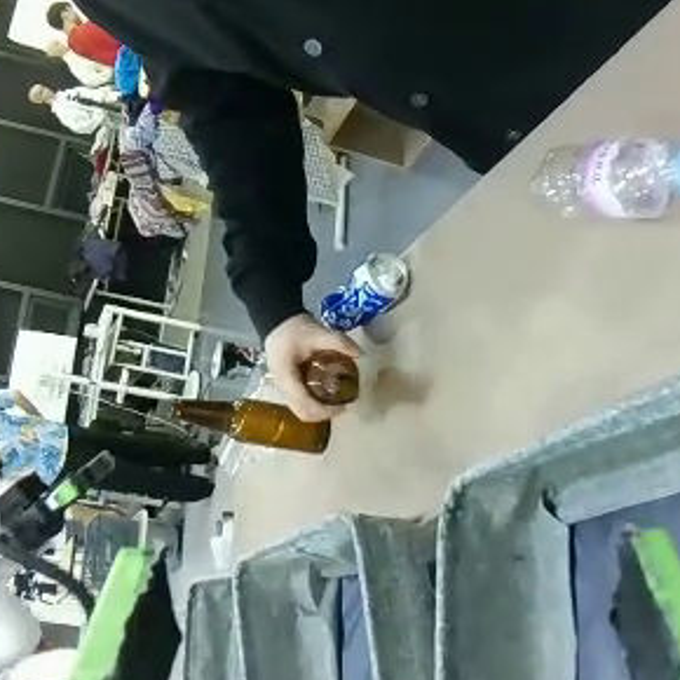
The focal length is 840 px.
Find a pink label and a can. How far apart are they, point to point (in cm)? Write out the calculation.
Pink label: pixel (599, 158), depth: about 53.9 cm
Can: pixel (374, 287), depth: about 87.5 cm
Gap across the image: about 16.7 cm
Depth gap = 87.5 - 53.9 = 33.6 cm
Distance = sqrt(gap across the image^2 + depth gap^2) = sqrt(16.7^2 + 33.6^2) = 37.5 cm
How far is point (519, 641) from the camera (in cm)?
54.7
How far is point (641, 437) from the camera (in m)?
0.447
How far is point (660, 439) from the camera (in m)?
0.451
